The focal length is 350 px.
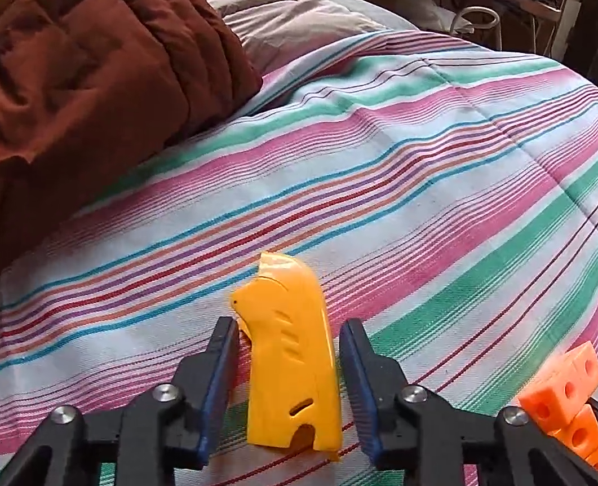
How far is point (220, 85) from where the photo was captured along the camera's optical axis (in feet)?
0.66

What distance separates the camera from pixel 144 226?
0.15 meters

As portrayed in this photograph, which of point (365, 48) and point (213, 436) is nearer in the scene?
point (213, 436)

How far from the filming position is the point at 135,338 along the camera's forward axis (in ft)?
0.40

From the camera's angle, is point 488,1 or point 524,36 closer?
point 488,1

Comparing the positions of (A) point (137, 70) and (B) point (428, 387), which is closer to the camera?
(B) point (428, 387)

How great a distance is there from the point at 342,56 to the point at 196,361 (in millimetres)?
252

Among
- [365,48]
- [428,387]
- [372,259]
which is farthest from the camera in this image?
[365,48]

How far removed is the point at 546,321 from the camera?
0.13 metres

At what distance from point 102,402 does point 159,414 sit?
0.06m

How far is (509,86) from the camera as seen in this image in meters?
0.26

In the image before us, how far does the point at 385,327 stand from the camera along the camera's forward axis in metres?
0.13

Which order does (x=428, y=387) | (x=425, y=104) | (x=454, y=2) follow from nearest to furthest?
(x=428, y=387) → (x=425, y=104) → (x=454, y=2)

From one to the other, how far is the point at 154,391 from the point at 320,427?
0.164 ft

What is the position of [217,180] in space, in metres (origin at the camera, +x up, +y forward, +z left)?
(0.032, 0.172, 0.041)

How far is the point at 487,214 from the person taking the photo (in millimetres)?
163

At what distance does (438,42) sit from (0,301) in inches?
16.19

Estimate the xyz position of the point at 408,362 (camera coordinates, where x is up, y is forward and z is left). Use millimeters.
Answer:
(-46, 123, -42)

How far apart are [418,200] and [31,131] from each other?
7.91 inches

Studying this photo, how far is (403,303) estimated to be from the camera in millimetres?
137

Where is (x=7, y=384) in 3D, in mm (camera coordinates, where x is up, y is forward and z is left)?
(-63, 102, 127)

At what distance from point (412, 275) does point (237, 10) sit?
0.30 metres

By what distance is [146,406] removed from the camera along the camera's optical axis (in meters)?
0.07
